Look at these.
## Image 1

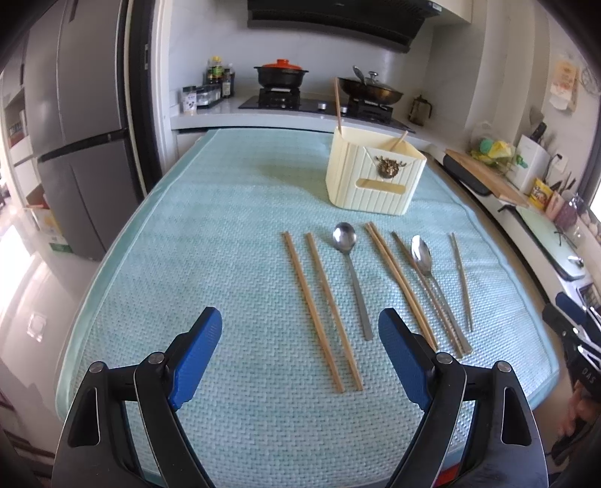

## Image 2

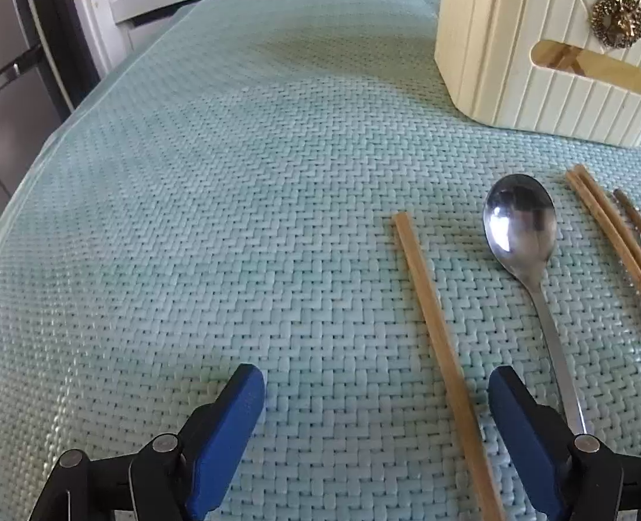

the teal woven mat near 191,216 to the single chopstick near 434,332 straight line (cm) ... 12.8
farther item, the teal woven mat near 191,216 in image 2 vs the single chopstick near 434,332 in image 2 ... teal woven mat
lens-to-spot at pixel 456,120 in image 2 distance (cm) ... 20.3
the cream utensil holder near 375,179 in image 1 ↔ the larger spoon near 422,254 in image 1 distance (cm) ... 14.8
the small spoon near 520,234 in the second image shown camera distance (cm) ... 12.8
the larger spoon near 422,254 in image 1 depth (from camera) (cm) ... 32.1
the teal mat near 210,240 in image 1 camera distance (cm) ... 32.1
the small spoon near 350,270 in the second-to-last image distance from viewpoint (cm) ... 30.5
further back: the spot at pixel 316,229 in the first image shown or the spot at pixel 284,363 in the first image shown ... spot at pixel 316,229 in the first image shown
